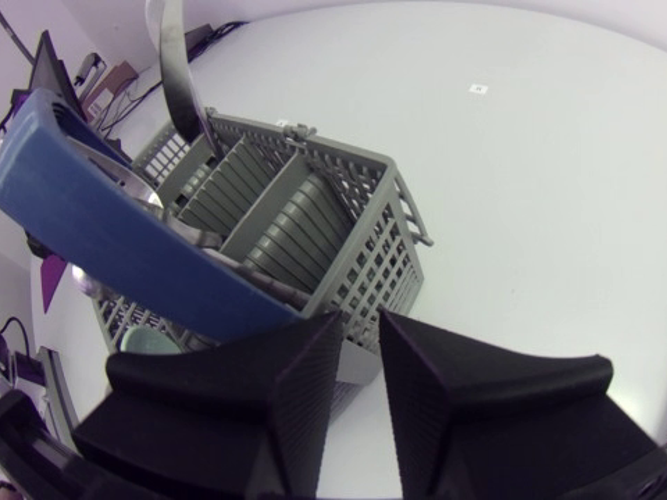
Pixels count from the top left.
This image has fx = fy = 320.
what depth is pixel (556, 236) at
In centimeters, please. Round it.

18 centimeters, roughly.

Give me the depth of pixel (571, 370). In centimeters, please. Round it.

It's about 4 centimeters away.

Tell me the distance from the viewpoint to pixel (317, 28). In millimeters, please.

495 millimeters or so.

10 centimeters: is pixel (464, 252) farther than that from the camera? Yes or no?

yes

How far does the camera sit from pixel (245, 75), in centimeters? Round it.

Approximately 50 centimeters.

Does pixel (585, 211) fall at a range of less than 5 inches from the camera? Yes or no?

no

